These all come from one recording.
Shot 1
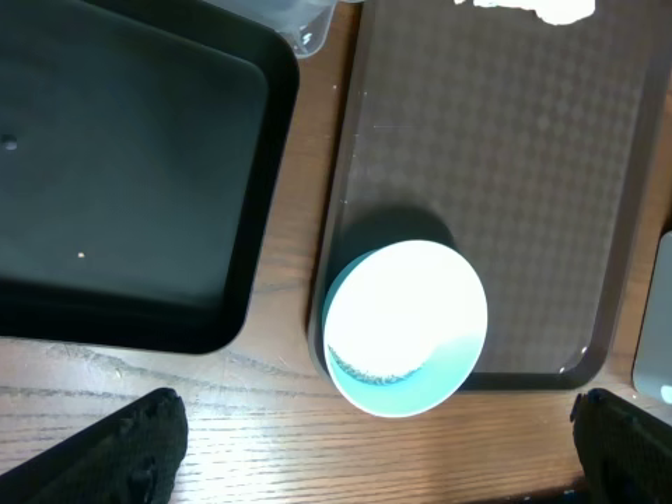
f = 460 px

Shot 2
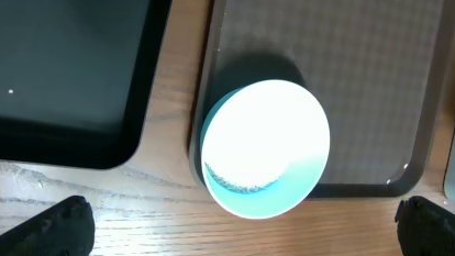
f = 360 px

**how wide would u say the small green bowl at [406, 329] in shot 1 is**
~4.6 in

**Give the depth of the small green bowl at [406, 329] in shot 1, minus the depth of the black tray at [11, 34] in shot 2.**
3.3 in

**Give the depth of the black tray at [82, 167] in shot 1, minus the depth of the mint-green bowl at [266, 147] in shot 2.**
-3.3 in

